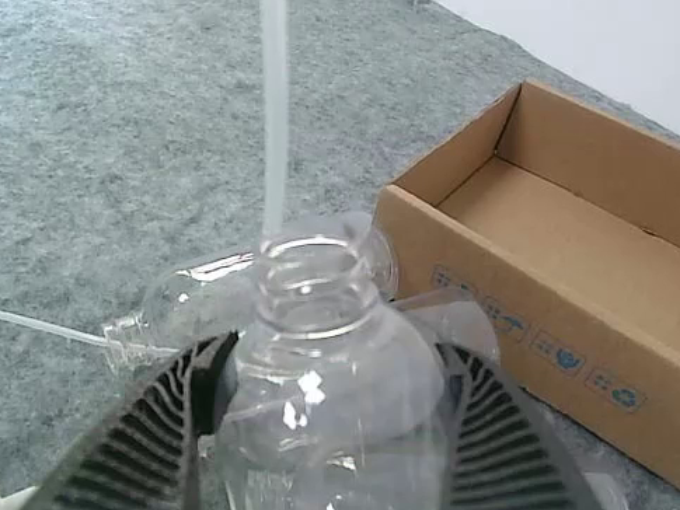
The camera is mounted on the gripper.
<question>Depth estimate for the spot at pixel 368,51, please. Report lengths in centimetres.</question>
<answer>Depth: 45.7 cm.</answer>
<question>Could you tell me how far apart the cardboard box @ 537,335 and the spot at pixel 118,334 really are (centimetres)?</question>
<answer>That's roughly 16.1 cm.</answer>
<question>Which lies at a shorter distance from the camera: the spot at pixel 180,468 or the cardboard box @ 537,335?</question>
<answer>The closer one is the spot at pixel 180,468.</answer>
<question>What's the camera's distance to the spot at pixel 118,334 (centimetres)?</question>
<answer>Depth: 24.7 cm.</answer>
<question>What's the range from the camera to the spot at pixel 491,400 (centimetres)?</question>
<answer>Estimated at 10.8 cm.</answer>
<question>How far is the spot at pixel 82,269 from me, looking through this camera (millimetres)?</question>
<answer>The depth is 267 mm.</answer>
